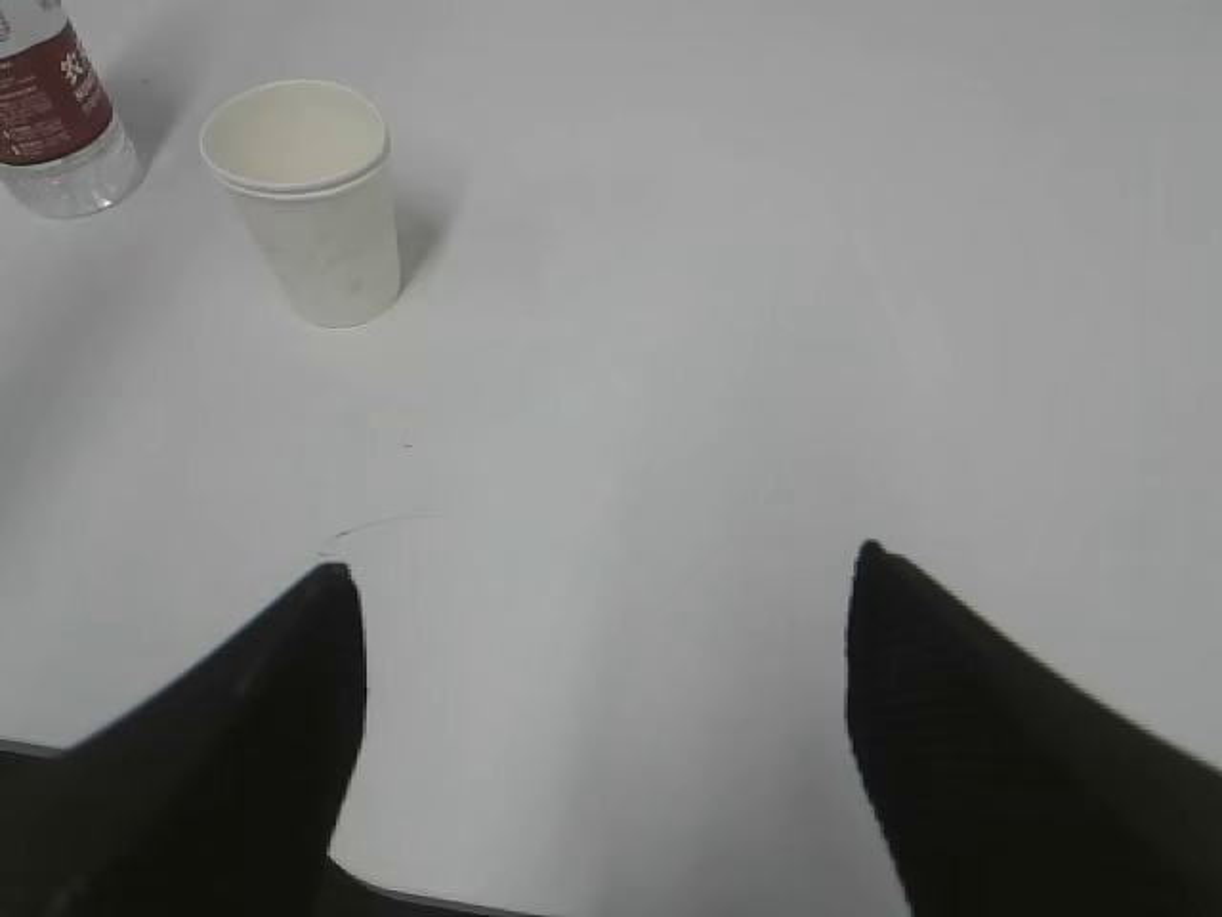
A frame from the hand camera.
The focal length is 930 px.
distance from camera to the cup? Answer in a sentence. From the look of it, the cup is 14.3 inches from the camera.
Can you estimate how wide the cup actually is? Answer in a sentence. The width of the cup is 2.6 inches.
